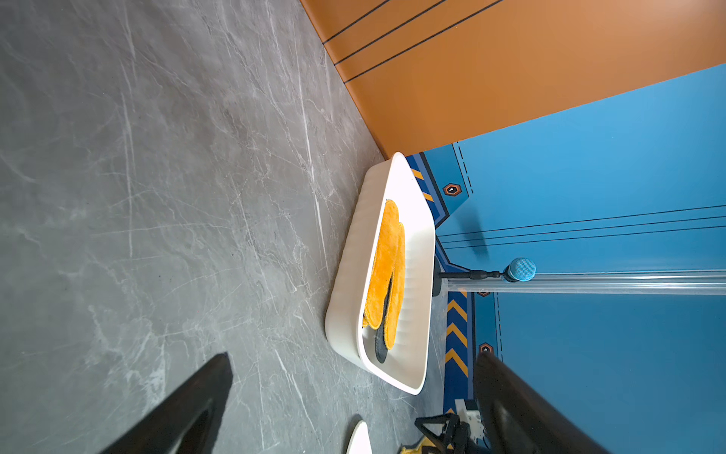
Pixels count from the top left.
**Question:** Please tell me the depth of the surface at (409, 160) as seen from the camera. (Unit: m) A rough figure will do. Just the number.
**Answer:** 0.62

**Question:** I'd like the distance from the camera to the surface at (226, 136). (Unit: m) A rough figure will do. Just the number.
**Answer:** 0.27

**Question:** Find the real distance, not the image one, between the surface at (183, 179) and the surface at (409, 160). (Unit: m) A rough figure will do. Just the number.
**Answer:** 0.50

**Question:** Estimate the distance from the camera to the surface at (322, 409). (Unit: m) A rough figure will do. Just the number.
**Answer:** 0.33

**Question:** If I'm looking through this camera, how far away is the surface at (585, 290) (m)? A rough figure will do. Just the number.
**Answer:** 0.76

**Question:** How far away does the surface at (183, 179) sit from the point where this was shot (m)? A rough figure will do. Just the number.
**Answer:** 0.23

